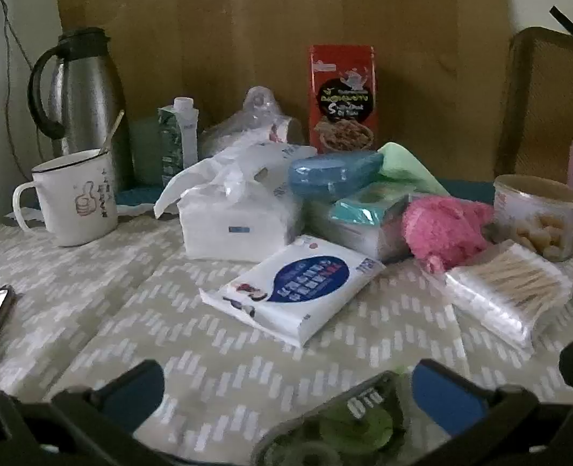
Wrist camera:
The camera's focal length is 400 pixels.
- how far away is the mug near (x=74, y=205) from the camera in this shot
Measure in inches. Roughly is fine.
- Roughly 13 inches.
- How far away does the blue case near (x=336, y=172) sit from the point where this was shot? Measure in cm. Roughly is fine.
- Approximately 29 centimeters.
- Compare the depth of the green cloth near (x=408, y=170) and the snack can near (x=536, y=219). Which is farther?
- The green cloth is the farther one.
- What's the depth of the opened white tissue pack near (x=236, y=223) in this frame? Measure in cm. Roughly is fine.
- Around 28 centimeters.
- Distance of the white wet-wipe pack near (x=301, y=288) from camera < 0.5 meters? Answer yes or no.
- Yes.
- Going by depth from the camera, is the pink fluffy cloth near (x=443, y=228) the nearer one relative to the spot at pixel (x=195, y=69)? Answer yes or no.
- Yes.
